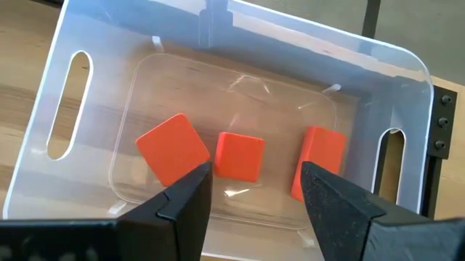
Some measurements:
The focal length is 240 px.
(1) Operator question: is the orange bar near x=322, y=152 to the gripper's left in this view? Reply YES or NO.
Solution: NO
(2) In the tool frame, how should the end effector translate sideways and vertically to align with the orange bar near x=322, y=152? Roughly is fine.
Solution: Right: 6 centimeters / down: 3 centimeters.
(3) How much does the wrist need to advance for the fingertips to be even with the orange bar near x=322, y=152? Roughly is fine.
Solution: About 8 centimeters.
